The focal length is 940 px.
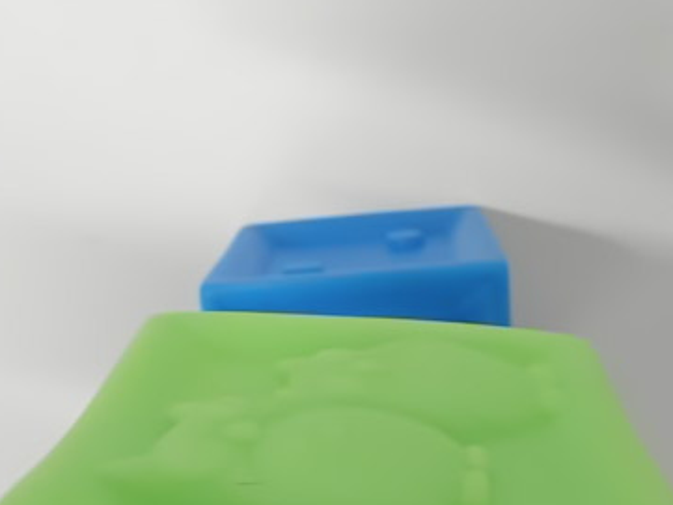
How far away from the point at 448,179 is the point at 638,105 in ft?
0.14

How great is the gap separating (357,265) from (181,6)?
0.240 feet

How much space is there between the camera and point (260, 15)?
0.20 meters

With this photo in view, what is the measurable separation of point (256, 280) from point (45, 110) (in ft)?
0.25

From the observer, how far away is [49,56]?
208 millimetres

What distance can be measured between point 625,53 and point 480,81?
0.102 feet

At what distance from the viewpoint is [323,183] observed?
21.1 centimetres

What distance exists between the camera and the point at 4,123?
8.33 inches

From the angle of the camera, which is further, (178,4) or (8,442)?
(8,442)

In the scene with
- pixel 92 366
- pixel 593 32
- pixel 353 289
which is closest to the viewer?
pixel 353 289

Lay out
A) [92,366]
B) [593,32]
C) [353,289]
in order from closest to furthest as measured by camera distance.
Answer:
[353,289] < [593,32] < [92,366]

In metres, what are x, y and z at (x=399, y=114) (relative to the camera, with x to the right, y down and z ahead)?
(0.014, -0.030, 0.207)

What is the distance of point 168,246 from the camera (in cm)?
21.6

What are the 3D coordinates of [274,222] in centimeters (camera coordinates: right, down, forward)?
(-1.4, -0.7, 21.2)

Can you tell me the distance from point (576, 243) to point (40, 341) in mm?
125

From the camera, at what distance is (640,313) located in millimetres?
214

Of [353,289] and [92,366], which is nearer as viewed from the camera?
[353,289]

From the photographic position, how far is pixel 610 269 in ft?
0.69

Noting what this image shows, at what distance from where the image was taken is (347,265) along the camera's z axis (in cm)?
17.1

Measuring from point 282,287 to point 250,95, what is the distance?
0.06 meters

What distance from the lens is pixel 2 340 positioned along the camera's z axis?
0.22 m

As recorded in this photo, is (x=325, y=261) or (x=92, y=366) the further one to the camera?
(x=92, y=366)

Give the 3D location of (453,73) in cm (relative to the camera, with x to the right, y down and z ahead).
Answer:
(2.5, -3.8, 20.5)
